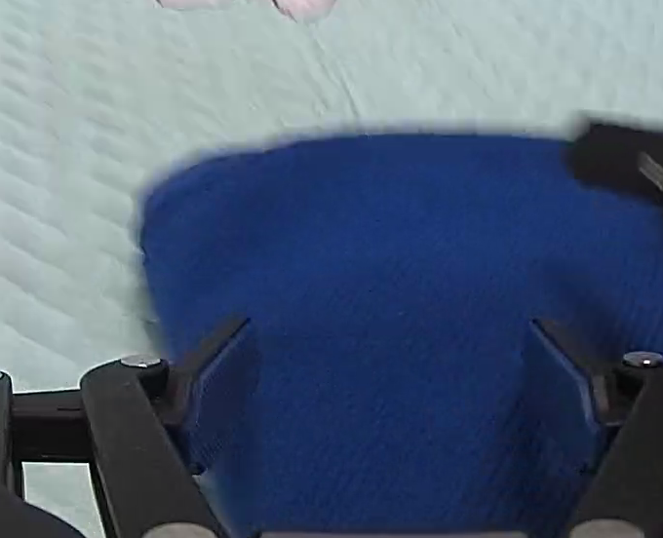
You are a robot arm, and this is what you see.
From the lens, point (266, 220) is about 22.5 cm away.
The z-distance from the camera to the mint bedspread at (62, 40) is 36.2 cm.
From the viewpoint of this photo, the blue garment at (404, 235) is 21.2 cm away.
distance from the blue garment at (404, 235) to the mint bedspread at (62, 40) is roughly 25.1 cm
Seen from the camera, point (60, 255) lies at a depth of 26.8 cm.
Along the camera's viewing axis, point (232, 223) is 22.6 cm out.
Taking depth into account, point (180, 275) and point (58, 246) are 8.0 cm apart.
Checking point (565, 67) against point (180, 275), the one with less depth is point (180, 275).
